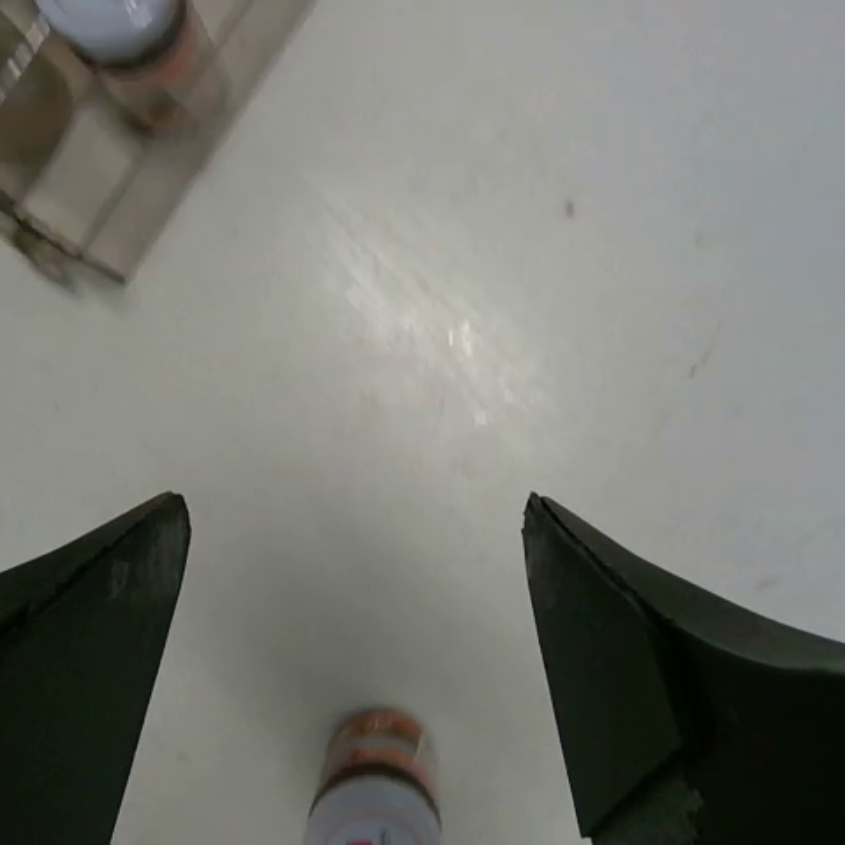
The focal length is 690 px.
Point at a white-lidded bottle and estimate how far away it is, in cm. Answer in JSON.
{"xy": [377, 796], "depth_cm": 29.4}
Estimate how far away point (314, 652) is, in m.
0.388
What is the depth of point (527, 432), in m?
0.385
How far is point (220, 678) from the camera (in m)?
0.389
